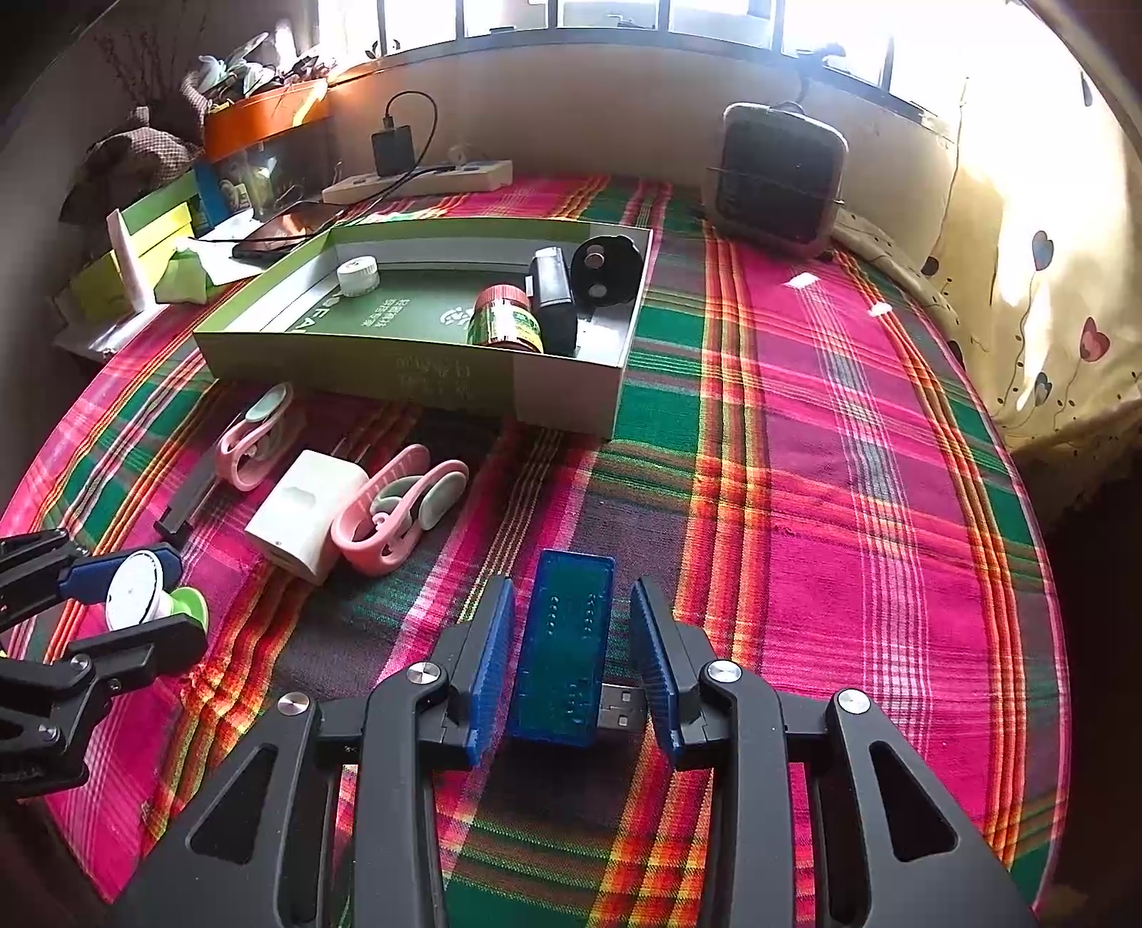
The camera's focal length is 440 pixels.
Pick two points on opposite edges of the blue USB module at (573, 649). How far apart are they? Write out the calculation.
Physical size ≈ 2.2 cm
Endpoints: (522, 642), (604, 654)
Size in the image = sqrt((604 - 522)^2 + (654 - 642)^2) = 83 px
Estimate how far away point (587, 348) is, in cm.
20.5
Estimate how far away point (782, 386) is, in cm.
19.5
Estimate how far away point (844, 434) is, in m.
0.176
